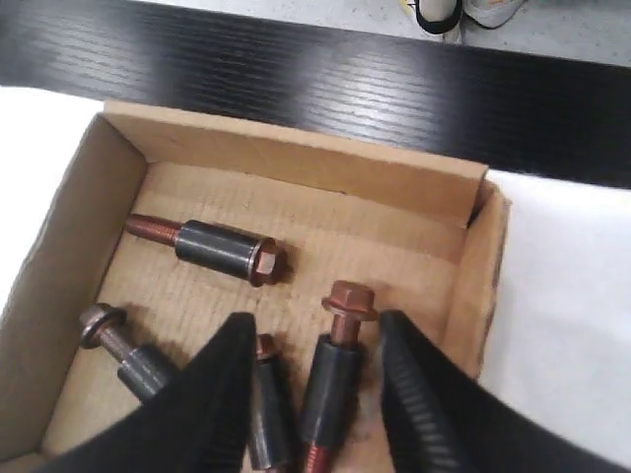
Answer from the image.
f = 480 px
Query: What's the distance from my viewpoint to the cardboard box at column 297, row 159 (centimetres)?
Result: 19.0
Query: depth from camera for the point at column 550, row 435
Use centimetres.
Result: 7.0
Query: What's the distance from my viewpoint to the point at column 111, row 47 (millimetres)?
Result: 264
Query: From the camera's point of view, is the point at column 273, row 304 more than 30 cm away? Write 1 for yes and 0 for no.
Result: 0
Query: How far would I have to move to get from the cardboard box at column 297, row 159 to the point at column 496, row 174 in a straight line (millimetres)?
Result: 83
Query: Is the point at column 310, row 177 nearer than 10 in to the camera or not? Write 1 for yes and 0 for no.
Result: 1
